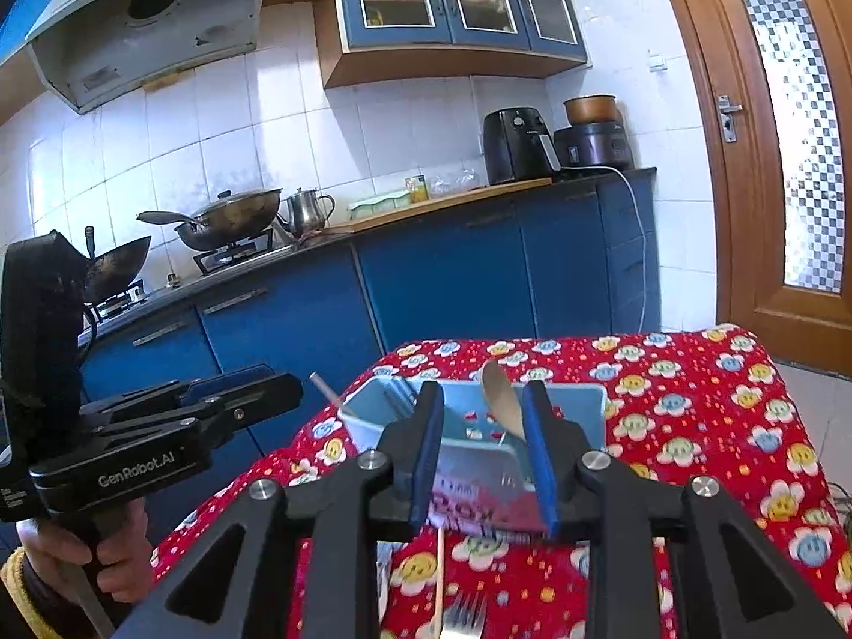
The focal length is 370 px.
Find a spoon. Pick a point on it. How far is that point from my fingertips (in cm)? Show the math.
Where the fingertips would meet: pixel (483, 400), depth ≈ 12.9 cm
Spoon: pixel (504, 407), depth ≈ 24.1 cm
Ahead = object depth - fingertip depth = 24.1 - 12.9 = 11.2 cm
Right of the fingertips ≈ 1.5 cm
Down from the fingertips ≈ 3.7 cm
Distance = √(ahead² + right² + down²) = √(11.2² + 1.5² + 3.7²) = 11.9 cm
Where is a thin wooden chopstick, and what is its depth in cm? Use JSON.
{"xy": [441, 590], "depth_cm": 19.5}
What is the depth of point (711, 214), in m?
1.226
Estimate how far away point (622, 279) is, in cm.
135.9
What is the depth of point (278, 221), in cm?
105.1
